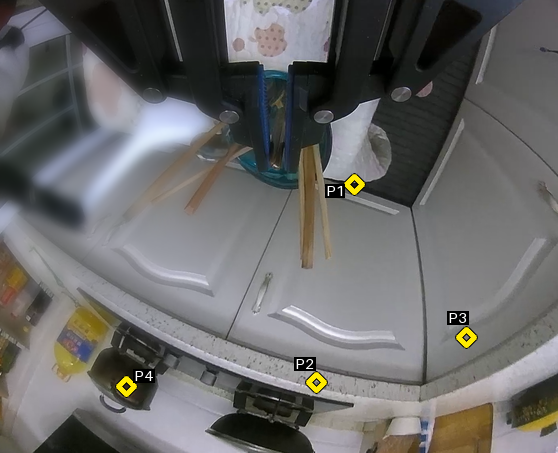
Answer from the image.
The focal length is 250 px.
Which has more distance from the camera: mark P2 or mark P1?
mark P1
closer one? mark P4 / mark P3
mark P3
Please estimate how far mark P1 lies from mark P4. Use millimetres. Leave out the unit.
1045
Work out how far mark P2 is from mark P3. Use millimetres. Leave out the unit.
306
